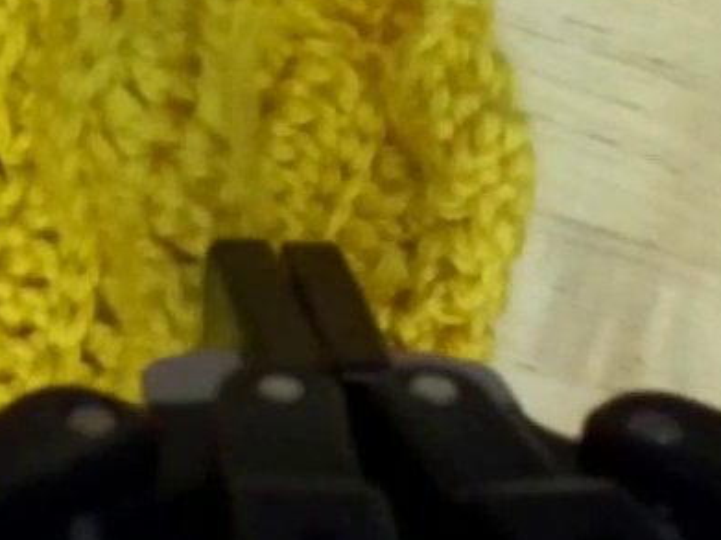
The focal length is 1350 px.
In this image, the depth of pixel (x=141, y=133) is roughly 0.18 m.
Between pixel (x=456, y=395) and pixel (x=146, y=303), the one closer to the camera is pixel (x=456, y=395).
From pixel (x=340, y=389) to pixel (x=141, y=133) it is 0.06 m.
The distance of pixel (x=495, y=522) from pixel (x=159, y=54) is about 0.10 m.
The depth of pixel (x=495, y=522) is 0.11 m.
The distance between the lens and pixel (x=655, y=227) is 0.24 m.
